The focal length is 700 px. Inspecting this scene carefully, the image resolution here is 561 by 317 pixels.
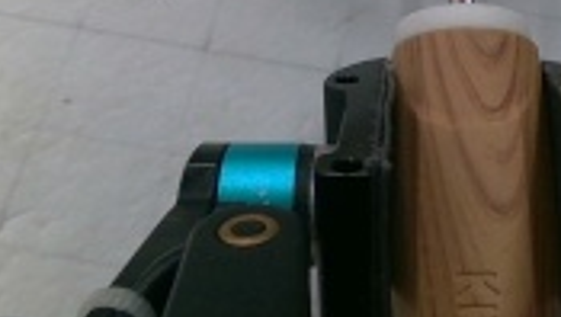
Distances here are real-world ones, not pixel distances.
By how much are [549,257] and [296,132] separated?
0.054 meters

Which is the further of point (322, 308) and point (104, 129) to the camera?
point (104, 129)

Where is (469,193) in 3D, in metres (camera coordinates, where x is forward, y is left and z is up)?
(0.075, -0.021, -0.004)

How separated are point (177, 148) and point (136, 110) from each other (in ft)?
0.034

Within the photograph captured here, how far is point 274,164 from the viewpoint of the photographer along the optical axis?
7.8 cm

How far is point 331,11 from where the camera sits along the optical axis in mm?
127

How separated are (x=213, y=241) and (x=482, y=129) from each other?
3.2 cm

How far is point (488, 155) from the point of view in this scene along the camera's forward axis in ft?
0.248

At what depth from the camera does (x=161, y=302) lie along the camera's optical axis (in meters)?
0.069

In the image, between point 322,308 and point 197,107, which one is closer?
point 322,308

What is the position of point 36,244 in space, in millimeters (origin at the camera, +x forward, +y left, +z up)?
(117, 37, -13)

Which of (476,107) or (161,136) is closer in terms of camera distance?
(476,107)

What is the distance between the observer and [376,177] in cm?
6.7

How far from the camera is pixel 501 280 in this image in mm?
72

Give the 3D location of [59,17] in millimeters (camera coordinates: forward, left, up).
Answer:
(131, 39, 26)

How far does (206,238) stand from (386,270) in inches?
0.71

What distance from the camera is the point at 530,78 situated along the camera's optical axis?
0.263ft

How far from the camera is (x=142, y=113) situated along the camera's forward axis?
12.3 cm

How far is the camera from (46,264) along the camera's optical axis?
0.116 metres
